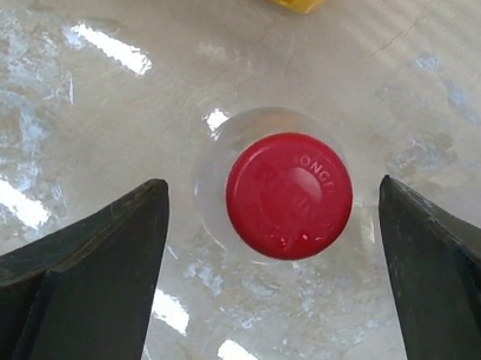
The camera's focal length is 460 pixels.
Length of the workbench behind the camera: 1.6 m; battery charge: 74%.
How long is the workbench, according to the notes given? 1.6 m
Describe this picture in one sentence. Two dark gripper fingers sit on either side of a clear container with a round red cap, seen from above on a worn, shiny greyish surface, with part of something yellow at the top edge.
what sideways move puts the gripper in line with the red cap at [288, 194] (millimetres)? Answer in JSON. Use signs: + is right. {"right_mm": 5}
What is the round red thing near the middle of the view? It is a cap on top of a clear container.
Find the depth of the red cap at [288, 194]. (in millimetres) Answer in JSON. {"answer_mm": 115}
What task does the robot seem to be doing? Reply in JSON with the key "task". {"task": "lining up the gripper to grasp the container with the red cap"}
